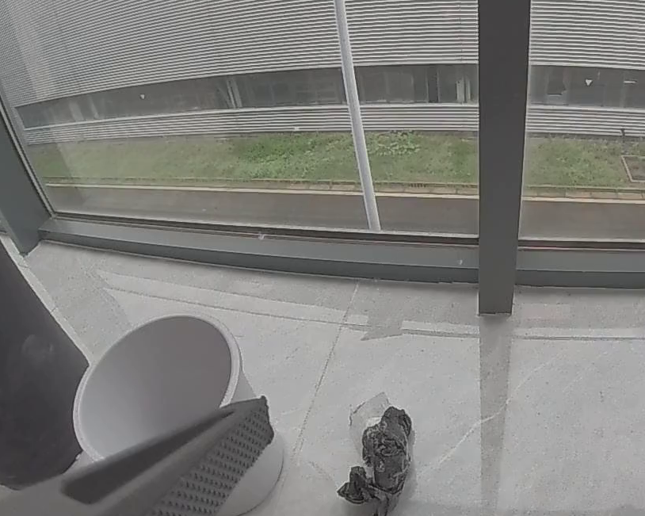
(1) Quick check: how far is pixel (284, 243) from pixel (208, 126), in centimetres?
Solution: About 31.1 centimetres.
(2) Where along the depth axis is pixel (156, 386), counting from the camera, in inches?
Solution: It's roughly 24.8 inches from the lens.
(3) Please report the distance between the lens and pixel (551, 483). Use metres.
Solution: It's about 0.492 metres away.
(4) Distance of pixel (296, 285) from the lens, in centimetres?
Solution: About 93.7 centimetres from the camera.
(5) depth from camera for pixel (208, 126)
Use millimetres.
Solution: Around 895 millimetres.
